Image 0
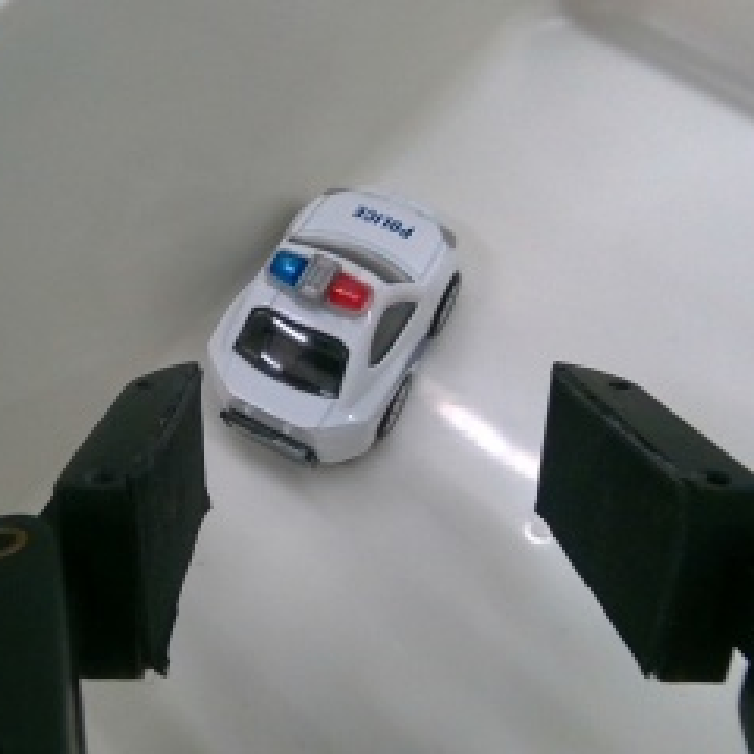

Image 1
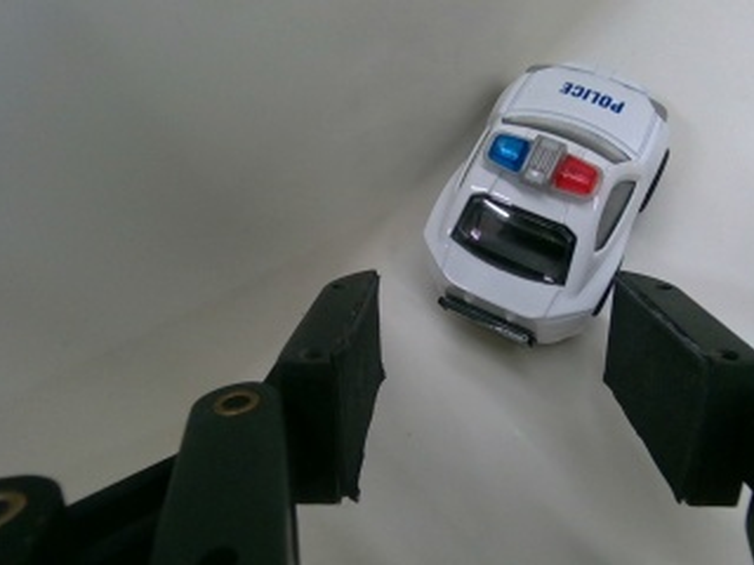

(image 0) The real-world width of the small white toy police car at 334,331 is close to 37 mm.
